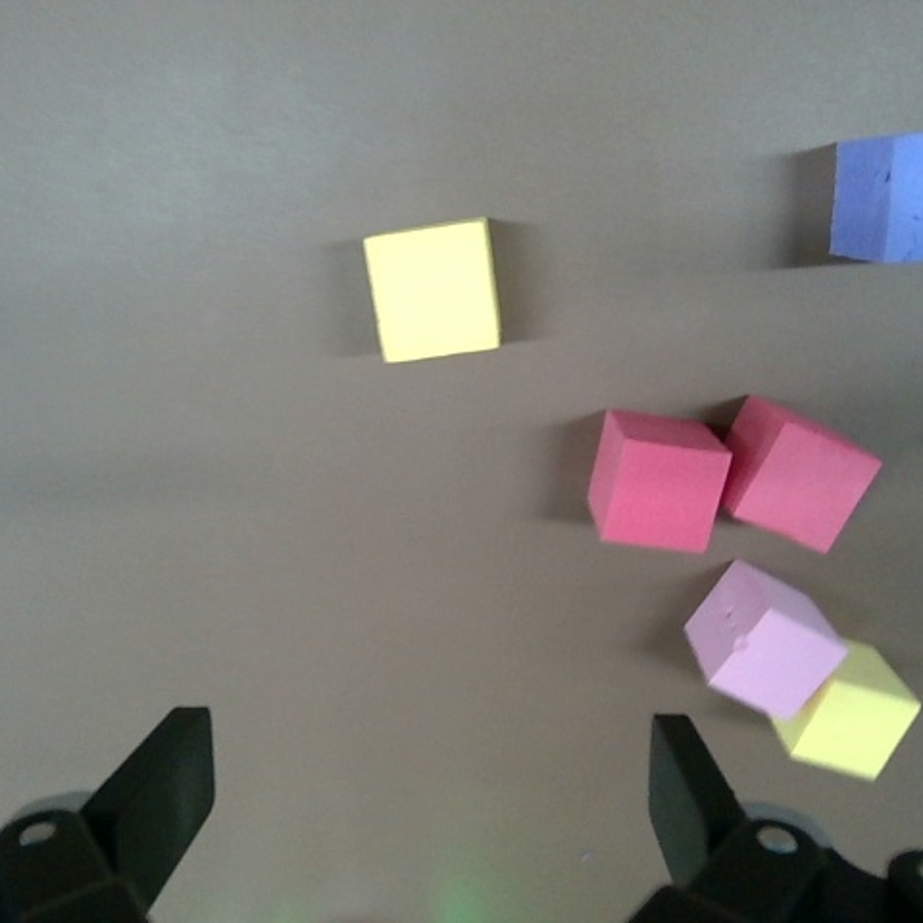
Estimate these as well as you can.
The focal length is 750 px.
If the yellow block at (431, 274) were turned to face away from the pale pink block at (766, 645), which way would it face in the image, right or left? left
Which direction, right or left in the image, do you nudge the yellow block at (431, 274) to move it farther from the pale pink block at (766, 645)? left
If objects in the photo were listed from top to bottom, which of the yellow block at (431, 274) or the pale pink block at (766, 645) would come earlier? the yellow block
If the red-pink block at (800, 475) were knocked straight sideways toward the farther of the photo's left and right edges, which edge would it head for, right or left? left
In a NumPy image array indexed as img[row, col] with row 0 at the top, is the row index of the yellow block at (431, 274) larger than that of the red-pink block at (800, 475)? no
